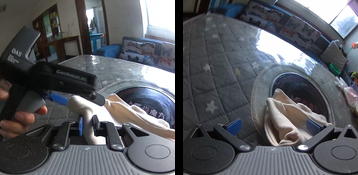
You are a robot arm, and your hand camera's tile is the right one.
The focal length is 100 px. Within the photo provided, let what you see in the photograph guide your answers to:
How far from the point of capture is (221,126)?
88 mm

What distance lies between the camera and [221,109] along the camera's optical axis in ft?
0.549

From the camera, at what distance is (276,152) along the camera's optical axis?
0.170 ft

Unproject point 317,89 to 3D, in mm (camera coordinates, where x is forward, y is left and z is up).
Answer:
(359, -182, -8)

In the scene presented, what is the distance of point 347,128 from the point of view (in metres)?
0.072

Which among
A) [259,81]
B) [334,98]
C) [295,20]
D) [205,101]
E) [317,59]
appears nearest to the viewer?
[205,101]

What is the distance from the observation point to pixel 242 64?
0.254m

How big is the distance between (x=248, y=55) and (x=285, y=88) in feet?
0.478

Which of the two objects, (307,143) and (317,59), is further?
(317,59)

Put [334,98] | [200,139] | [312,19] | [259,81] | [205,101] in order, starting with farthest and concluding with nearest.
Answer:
[312,19], [334,98], [259,81], [205,101], [200,139]

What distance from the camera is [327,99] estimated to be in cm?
35.7

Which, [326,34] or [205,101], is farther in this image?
[326,34]

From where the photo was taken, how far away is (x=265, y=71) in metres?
0.278

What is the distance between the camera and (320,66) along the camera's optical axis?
521 mm

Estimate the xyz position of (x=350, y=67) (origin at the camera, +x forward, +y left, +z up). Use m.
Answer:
(1.746, -1.841, 0.501)

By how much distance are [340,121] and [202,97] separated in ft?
1.513

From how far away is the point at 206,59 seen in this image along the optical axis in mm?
211

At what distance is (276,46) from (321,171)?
0.427 metres

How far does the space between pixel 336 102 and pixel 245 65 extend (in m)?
0.405

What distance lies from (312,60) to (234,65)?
42.2 cm

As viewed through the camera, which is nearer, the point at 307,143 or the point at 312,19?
the point at 307,143

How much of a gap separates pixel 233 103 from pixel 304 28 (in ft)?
5.732

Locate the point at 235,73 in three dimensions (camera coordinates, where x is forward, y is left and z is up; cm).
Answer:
(22.8, 8.3, 3.4)
